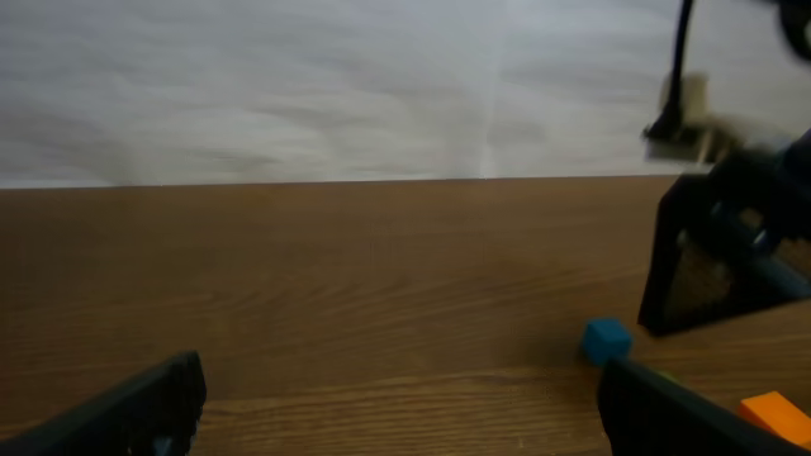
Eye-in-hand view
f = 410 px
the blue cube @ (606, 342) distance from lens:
0.331 m
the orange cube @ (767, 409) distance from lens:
0.220 m
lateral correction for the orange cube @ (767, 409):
Right
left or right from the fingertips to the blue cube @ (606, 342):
Right
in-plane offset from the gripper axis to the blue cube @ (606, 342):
0.158 m right, 0.156 m down
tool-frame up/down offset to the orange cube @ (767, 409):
0.111 m down
